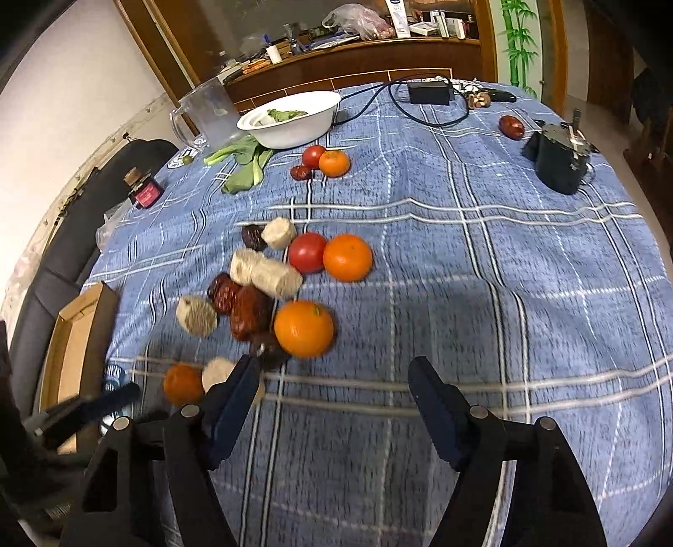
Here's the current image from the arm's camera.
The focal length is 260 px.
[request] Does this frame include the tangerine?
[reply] Yep
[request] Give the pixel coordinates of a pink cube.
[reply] The camera can't see the pink cube from here.
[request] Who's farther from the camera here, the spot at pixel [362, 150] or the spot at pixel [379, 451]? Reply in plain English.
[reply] The spot at pixel [362, 150] is the more distant one.
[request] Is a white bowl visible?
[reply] Yep
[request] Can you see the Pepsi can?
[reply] Nope
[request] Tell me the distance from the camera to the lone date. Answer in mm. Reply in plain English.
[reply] I'd estimate 213 mm.
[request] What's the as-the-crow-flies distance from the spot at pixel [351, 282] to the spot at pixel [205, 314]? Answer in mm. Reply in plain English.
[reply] approx 119 mm
